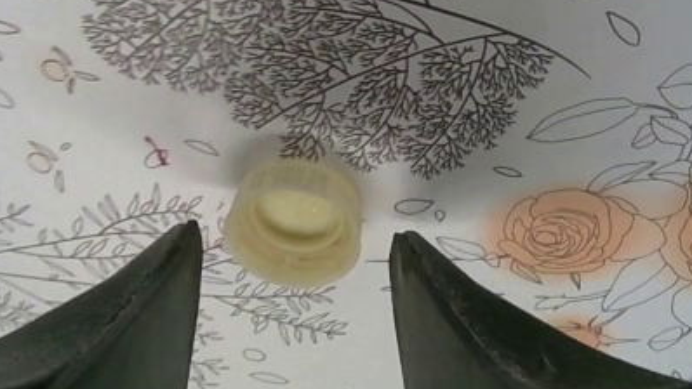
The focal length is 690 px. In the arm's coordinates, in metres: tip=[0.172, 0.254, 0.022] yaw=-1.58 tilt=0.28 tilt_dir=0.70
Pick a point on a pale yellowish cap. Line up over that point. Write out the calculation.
Pale yellowish cap: pixel (296, 217)
Where the gripper would land: (301, 216)
Error right in the picture ~ -0.001 m
Error up in the picture ~ -0.001 m
Picture right, in the arm's axes = (cos(yaw), sin(yaw)) = (cos(-1.58), sin(-1.58)) = (-0.009, -1.000)
Picture up, in the arm's axes = (-sin(yaw), cos(yaw)) = (1.000, -0.009)
Move = error right * picture right + error up * picture up = -0.001 * (-0.009, -1.000) + (-0.001) * (1.000, -0.009) = (-0.001, 0.001) m
Target = tip + move = (0.172, 0.254) + (-0.001, 0.001) = (0.171, 0.255) m
Length of the move = sqrt((-0.001)**2 + 0.001**2) = 0.001 m
Lined up already (within 0.02 m)? 0.001 < 0.02, so yes
